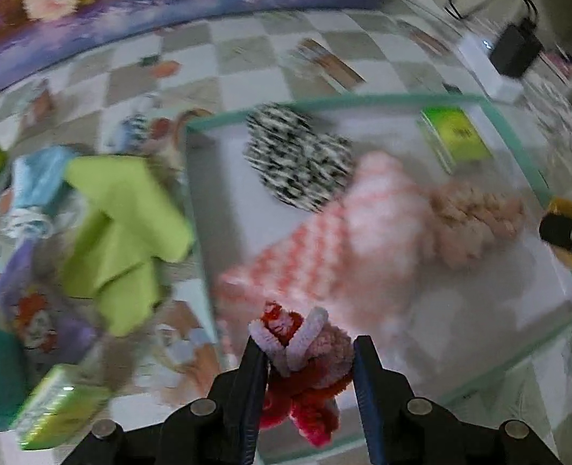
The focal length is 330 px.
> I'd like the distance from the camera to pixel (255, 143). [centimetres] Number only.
22.8
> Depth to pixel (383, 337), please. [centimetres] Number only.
18.3
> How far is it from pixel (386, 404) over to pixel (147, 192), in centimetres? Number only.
21.4
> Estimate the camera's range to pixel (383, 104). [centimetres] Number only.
27.0
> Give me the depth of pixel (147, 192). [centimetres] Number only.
22.7
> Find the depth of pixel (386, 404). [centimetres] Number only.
7.3
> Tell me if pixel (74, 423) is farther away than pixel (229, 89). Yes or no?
no
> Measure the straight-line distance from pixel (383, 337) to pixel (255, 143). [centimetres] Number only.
15.5
